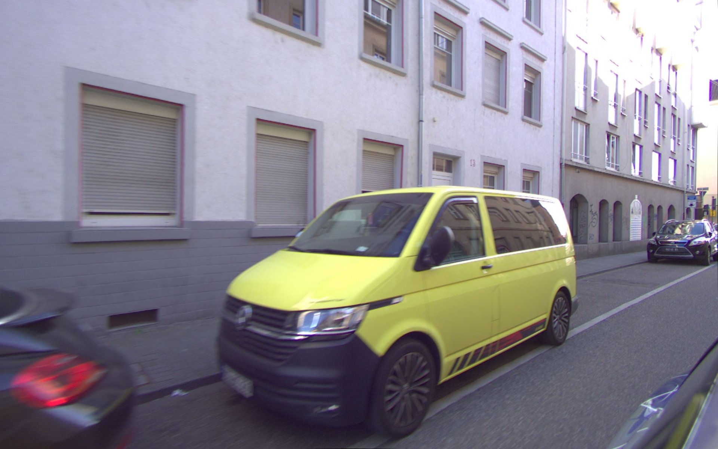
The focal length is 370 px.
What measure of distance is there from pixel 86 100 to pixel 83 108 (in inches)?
4.2

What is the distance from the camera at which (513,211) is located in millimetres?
3988

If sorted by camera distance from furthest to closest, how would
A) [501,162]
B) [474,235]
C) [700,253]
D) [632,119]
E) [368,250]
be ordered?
[632,119] → [700,253] → [501,162] → [474,235] → [368,250]

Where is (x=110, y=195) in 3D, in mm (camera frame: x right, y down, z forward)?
(-3042, -293, 4630)

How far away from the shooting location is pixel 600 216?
1612 centimetres

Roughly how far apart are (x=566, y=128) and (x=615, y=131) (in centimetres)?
517

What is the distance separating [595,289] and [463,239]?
6.27 m

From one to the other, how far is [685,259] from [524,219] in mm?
15442

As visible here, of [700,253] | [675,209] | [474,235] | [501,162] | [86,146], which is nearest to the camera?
[474,235]

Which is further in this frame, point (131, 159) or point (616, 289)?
point (616, 289)

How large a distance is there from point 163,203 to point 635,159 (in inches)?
833

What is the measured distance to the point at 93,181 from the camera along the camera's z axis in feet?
14.8

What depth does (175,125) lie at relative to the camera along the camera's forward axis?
5.11m

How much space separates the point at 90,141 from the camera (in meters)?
4.50

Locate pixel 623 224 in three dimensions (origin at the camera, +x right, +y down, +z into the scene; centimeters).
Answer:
(1248, 20, 1718)

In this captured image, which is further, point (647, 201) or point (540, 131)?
point (647, 201)

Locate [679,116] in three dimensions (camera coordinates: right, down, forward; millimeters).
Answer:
(19933, -6079, 22728)

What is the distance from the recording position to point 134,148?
15.8 feet

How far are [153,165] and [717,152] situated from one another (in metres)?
46.4

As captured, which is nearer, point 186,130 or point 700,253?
point 186,130

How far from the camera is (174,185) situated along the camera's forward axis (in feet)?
16.9

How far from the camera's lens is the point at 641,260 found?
14.1 meters

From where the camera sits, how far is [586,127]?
14.4m
